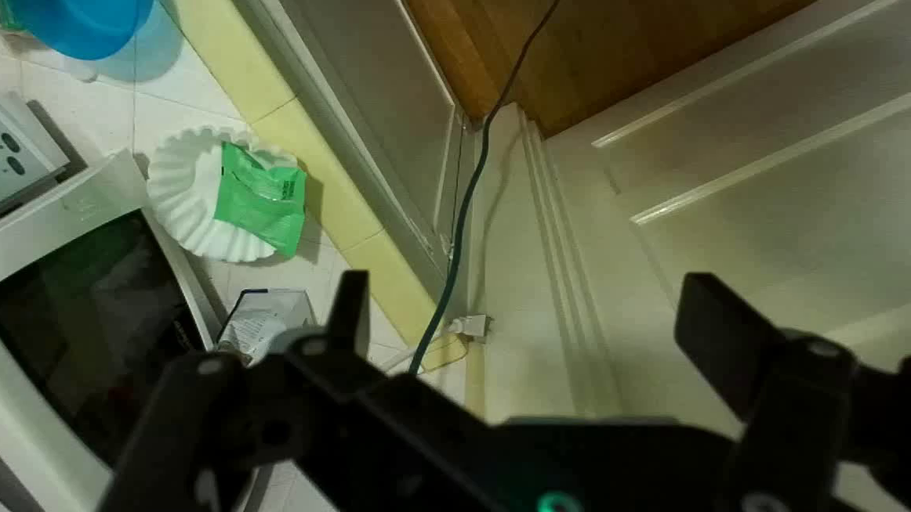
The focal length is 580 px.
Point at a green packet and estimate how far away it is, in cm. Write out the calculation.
Position in the image: (260, 198)
Endpoints: (248, 231), (271, 156)
Span in the image = sqrt((271 - 248)**2 + (231 - 156)**2) = 78 px
True span ~ 7.9 cm
Distance from the camera = focal length * true span / span in the image = 580 * 7.9 / 78 = 58.7 cm
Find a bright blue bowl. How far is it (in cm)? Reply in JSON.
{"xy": [84, 2], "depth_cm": 50.3}
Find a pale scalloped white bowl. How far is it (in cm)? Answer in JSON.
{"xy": [179, 195], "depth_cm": 56.1}
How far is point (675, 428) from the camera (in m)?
0.10
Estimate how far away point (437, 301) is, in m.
0.62
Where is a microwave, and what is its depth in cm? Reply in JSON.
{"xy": [81, 324], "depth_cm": 48.0}
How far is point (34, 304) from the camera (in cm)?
42.6
